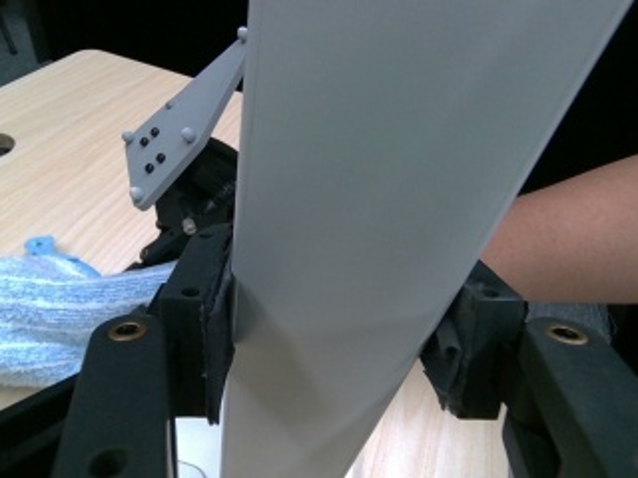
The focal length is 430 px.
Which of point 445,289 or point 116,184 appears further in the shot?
point 116,184

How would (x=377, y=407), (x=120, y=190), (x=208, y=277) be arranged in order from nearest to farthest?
(x=208, y=277), (x=377, y=407), (x=120, y=190)

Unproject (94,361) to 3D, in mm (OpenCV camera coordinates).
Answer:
(-32, 18, 59)

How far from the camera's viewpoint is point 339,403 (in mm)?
101

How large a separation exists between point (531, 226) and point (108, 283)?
0.248m

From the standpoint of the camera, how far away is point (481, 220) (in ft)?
0.234

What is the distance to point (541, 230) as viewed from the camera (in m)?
0.255

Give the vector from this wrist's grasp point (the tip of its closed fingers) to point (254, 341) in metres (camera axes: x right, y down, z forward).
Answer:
(-0.014, 0.014, -0.022)

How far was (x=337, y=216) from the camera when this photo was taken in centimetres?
7.2

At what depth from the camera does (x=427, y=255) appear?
75 millimetres

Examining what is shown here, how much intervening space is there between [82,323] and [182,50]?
114.6 centimetres

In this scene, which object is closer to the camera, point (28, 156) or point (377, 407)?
point (377, 407)

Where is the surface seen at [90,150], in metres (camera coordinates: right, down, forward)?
(-0.236, -0.092, 0.429)

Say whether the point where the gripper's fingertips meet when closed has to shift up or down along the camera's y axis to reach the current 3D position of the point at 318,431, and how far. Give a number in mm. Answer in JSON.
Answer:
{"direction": "down", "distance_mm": 43}

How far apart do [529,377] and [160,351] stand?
0.184ft

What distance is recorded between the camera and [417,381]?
30.8cm

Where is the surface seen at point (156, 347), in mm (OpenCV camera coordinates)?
(-24, 16, 63)

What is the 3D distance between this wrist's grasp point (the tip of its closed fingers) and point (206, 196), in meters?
0.100

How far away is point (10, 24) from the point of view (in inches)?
71.58

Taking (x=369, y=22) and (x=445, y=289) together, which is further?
(x=445, y=289)

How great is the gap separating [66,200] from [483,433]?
1.250 ft

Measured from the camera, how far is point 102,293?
242 mm

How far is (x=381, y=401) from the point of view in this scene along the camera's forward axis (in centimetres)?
10.4

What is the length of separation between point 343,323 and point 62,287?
0.214 metres

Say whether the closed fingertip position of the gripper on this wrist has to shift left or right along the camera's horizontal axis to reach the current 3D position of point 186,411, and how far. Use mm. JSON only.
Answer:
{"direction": "left", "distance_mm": 25}

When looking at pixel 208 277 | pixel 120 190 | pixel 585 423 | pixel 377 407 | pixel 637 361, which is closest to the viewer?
pixel 585 423
